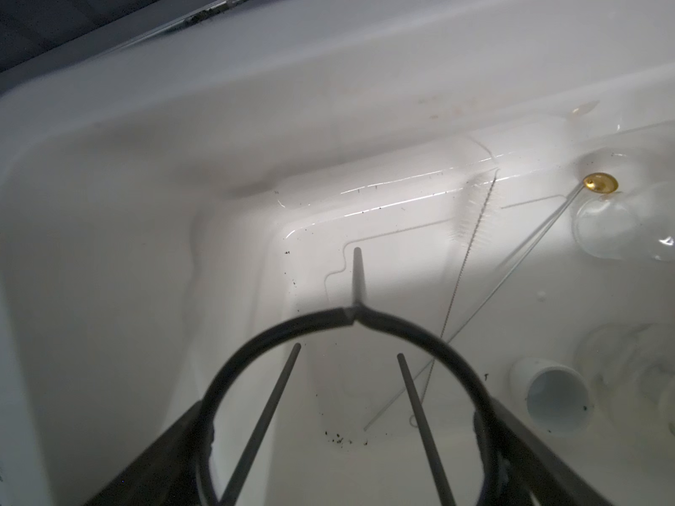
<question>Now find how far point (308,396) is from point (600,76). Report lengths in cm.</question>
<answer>25 cm</answer>
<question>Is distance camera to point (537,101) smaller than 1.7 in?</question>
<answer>nope</answer>
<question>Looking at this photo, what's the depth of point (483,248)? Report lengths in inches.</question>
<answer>9 in</answer>
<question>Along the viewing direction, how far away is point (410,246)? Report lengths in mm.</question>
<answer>224 mm</answer>
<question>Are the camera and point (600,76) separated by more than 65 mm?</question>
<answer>yep</answer>
